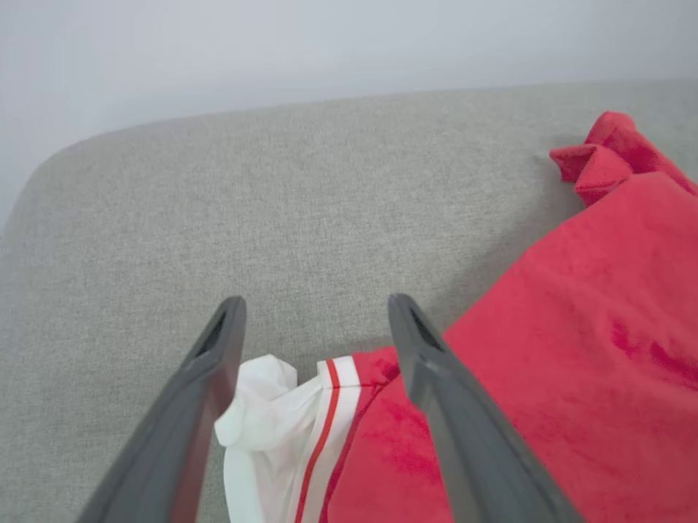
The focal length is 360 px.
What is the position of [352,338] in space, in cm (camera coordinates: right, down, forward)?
(0.2, 4.7, 21.9)

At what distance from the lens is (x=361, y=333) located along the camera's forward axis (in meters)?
0.220

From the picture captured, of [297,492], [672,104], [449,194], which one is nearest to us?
[297,492]

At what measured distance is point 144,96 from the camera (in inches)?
15.99

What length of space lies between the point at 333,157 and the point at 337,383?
19.0cm

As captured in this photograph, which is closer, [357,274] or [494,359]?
[494,359]

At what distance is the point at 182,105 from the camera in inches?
16.83

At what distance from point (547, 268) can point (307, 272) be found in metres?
0.142

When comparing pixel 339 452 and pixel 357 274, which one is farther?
pixel 357 274

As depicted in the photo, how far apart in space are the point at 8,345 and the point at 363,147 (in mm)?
302

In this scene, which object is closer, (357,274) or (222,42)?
(357,274)

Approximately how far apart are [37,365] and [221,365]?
0.736 feet

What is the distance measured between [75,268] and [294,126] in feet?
0.703

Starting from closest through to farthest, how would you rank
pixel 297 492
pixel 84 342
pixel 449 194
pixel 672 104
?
pixel 297 492
pixel 84 342
pixel 449 194
pixel 672 104

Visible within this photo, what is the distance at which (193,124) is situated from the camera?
1.072 ft

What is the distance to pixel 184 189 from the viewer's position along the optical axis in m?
0.283

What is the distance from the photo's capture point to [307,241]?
0.830 ft

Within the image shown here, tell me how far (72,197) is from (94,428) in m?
0.203

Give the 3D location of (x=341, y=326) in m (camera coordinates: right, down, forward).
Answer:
(-0.005, 0.040, 0.222)

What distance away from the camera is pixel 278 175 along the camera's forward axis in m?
0.287

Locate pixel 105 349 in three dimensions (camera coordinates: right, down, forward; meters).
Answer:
(-0.157, 0.057, 0.217)

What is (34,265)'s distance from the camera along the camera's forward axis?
0.251 meters

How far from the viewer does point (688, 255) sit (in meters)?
0.189
